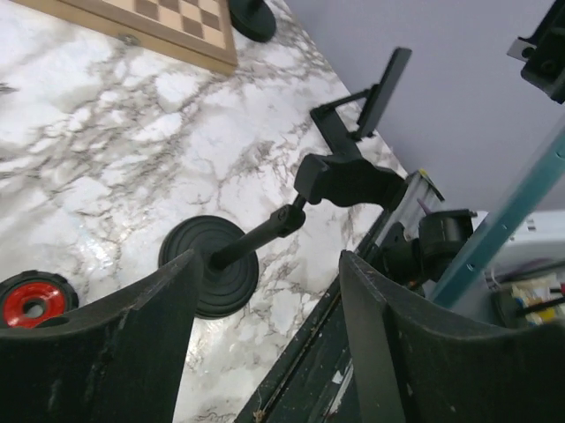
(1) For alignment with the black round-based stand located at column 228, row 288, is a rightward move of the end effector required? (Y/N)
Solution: N.
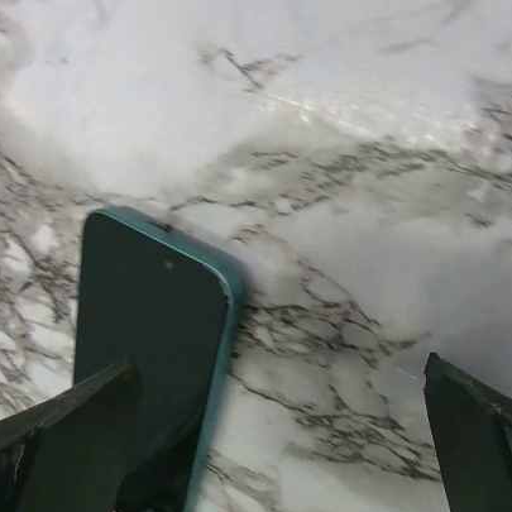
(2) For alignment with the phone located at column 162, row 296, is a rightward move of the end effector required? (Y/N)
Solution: N.
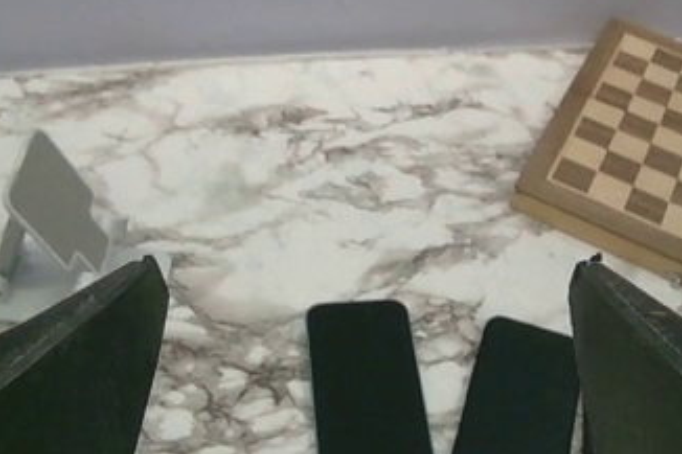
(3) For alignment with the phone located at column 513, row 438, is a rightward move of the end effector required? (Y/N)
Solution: Y.
